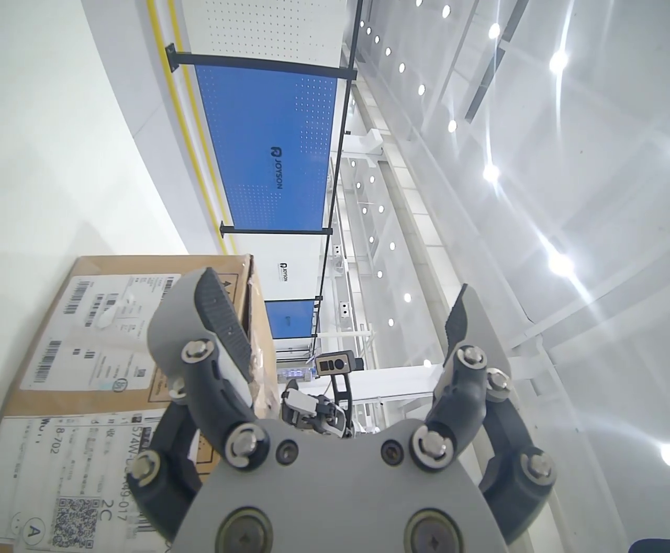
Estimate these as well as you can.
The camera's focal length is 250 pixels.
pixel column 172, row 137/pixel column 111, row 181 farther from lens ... pixel column 172, row 137
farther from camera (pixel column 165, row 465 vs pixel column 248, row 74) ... pixel column 248, row 74
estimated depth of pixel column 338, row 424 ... 14.4 inches
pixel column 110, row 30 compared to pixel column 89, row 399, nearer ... pixel column 89, row 399
